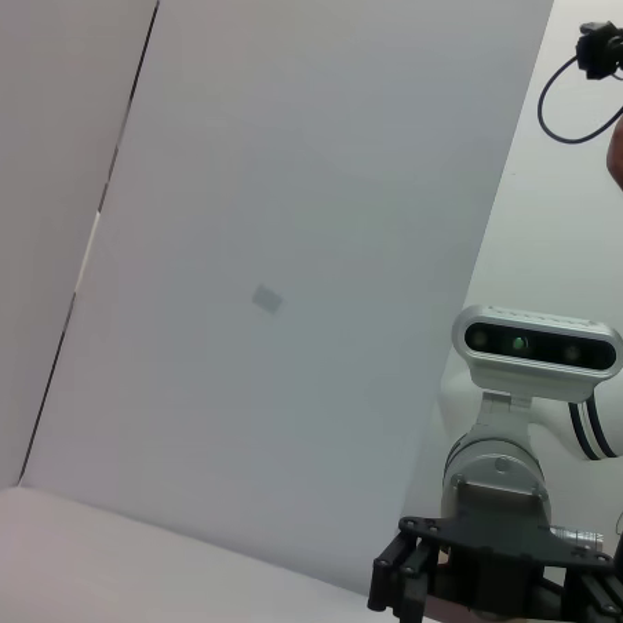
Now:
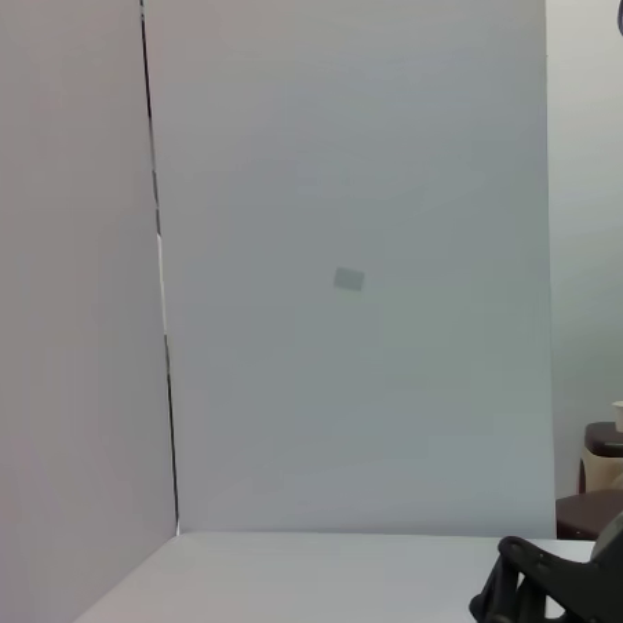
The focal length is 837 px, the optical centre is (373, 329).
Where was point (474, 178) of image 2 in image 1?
[409, 249]
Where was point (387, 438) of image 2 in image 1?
[252, 459]
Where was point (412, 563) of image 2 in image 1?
[234, 580]
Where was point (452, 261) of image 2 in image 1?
[365, 315]
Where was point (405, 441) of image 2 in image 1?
[267, 467]
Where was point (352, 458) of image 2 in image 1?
[212, 466]
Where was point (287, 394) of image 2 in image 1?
[171, 388]
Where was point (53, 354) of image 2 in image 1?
out of view
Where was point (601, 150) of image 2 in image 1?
[536, 275]
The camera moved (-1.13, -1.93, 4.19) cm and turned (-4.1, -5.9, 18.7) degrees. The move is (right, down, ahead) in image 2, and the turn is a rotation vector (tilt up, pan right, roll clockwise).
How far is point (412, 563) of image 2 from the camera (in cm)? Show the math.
In image 1: (234, 580)
Lens distortion: small
Without the rotation = (234, 580) rotated by (4.1, 5.9, -18.7) degrees = (397, 532)
Shift in y = 532 - 563 = -31 px
Pixels from centre = 532 - 329 = 203 px
Depth = (focal length * move down - pixels from centre * move ahead) / shift = (837 * (-1.93) - 203 * 4.19) / (-31) = (-1615.41 - 850.57) / (-31) = -2465.98 / (-31) = 79.5 cm
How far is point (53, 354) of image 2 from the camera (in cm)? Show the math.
In image 1: out of view, so can't triangulate
Estimated depth ~ 69.3 cm
